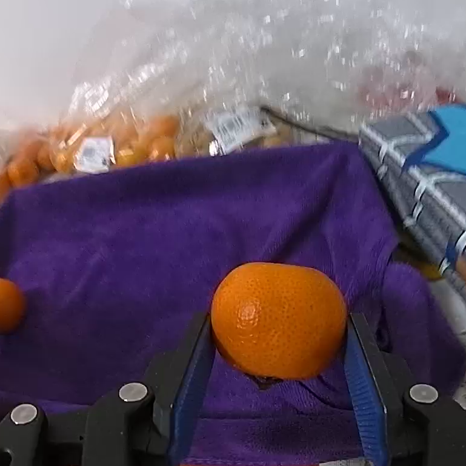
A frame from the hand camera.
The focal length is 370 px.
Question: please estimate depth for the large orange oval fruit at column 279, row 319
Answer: Approx. 10.2 centimetres.

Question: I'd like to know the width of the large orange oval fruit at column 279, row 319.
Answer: Approx. 4.1 centimetres.

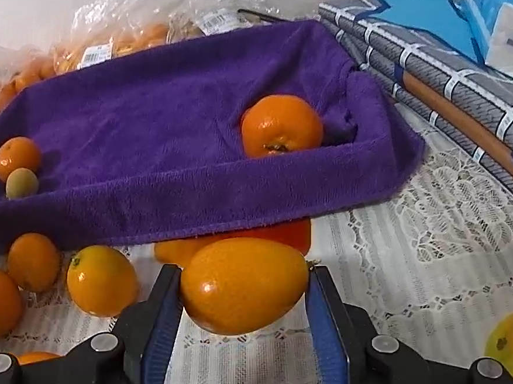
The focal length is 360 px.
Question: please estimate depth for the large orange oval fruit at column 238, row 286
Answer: Approx. 10.3 centimetres.

